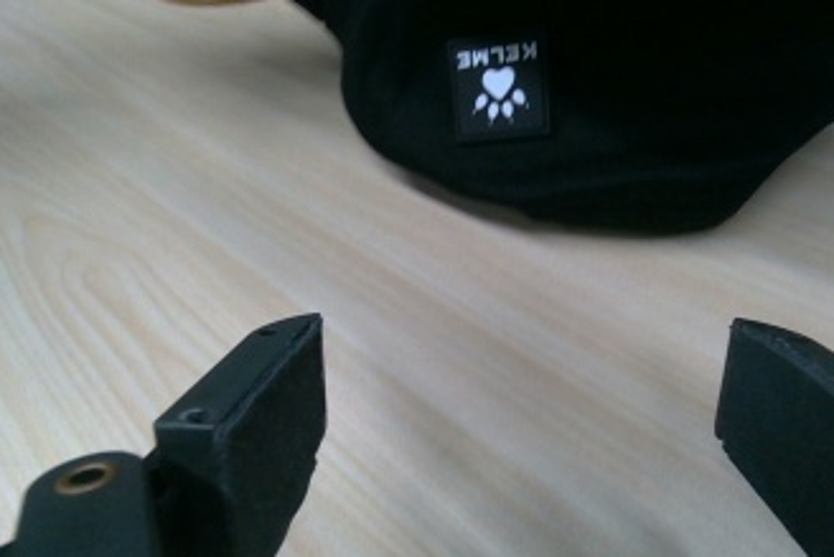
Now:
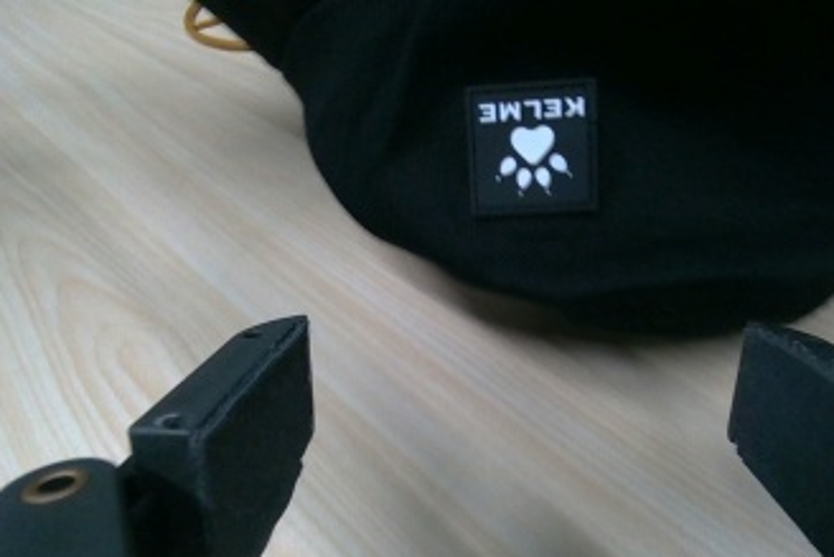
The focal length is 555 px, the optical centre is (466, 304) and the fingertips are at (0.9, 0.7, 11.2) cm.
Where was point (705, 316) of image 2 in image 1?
[642, 210]
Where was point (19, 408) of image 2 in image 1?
out of view
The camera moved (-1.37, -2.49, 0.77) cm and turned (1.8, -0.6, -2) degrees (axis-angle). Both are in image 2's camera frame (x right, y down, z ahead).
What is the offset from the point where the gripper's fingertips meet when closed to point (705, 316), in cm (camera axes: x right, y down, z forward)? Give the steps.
Match in image 1: (642, 210)
Lens distortion: small
With the camera's turn undone = (642, 210) rotated by (-1.8, 0.6, 2) degrees = (650, 234)
Disparity in y = 234 - 316 = -82 px
Pixels from centre = 234 - 304 = -70 px
Depth = (focal length * move down - pixels from centre * move ahead) / disparity = (555 * (-2.49) - (-70) * 0.77) / (-82) = (-1381.95 - (-53.9)) / (-82) = -1328.05 / (-82) = 16.2 cm
Right of the camera = (x - centre x) * depth / focal length = (705 - 466) * 16.2 / 555 = 7.0 cm
Down from the camera = (y - centre y) * depth / focal length = (316 - 304) * 16.2 / 555 = 0.4 cm
From the fingertips = (right, down, depth) - fingertips = (7.0, 0.4, 16.2) - (0.9, 0.7, 11.2) = (6.1, -0.3, 5.0) cm
Would the fingertips close on that exact spot? no
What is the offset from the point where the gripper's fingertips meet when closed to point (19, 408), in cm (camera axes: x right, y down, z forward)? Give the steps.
Match in image 1: out of view, so can't triangulate
Estimated depth ~ 17.6 cm
Right of the camera ~ -14.4 cm
Down from the camera ~ 3.3 cm
From the fingertips = (right, down, depth) - fingertips = (-14.4, 3.3, 17.6) - (0.9, 0.7, 11.2) = (-15.3, 2.6, 6.4) cm
Would the fingertips close on that exact spot? no
